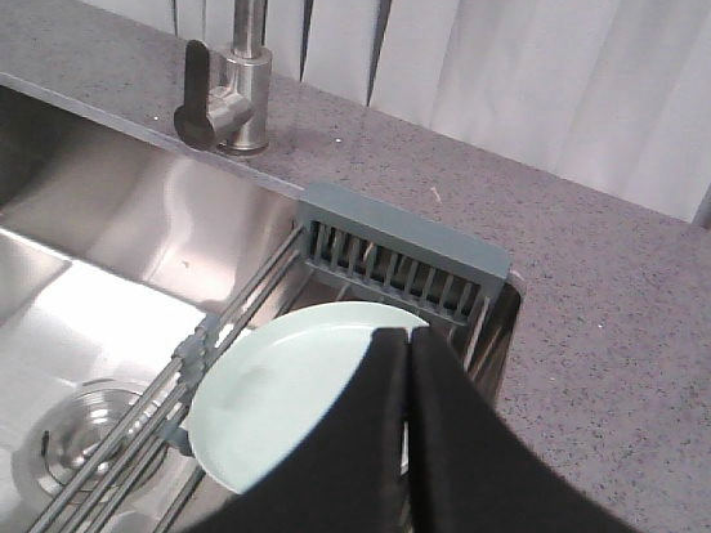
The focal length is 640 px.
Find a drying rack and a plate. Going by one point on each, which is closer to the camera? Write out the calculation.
Drying rack: pixel (353, 243), depth: about 56.6 cm
Plate: pixel (262, 398), depth: about 46.6 cm
Depths: 46.6 < 56.6
Closer to the camera: plate
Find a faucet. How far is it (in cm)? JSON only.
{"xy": [224, 117], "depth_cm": 53.3}
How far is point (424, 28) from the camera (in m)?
0.63
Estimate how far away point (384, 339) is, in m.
0.11
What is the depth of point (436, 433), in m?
0.08
